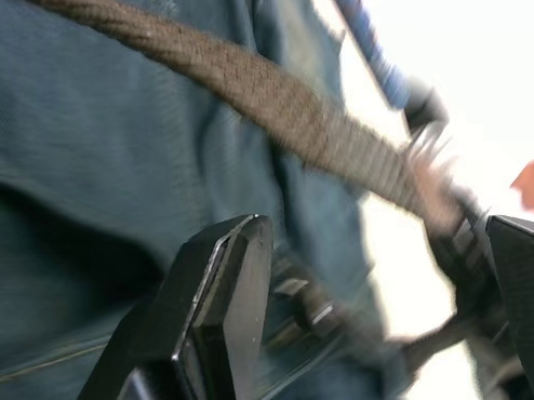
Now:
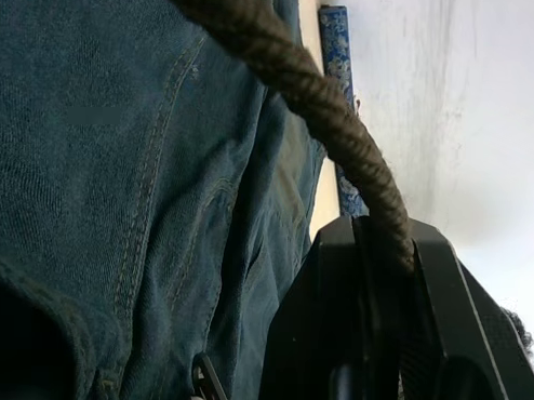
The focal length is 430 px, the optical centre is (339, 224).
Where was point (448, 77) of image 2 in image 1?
out of view
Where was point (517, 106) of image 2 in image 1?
out of view
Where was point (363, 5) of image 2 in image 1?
out of view
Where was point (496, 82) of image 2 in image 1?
out of view
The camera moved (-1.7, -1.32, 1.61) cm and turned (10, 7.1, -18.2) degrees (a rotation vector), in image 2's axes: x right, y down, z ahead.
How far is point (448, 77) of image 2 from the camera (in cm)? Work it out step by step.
In image 1: out of view, so can't triangulate
Estimated depth ≈ 73.2 cm
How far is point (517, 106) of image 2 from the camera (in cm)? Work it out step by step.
In image 1: out of view, so can't triangulate
Estimated depth ≈ 76.5 cm
